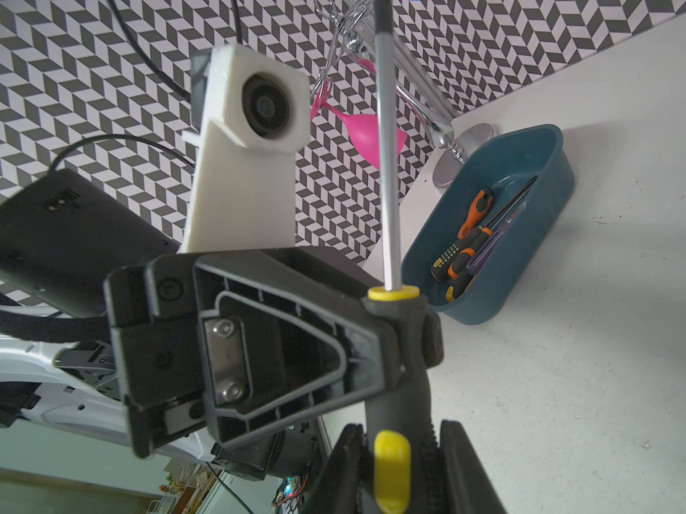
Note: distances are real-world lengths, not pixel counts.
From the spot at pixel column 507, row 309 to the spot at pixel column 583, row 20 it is 42.8 cm.
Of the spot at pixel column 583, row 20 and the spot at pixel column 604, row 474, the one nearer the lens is the spot at pixel column 604, row 474.
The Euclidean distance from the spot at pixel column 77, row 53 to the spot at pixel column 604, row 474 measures 78.3 cm.
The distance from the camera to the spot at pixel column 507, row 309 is 28.7 cm.
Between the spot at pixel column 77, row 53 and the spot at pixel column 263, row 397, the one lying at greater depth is the spot at pixel column 77, row 53.
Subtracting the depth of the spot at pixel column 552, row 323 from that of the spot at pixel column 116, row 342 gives -13.6 cm.
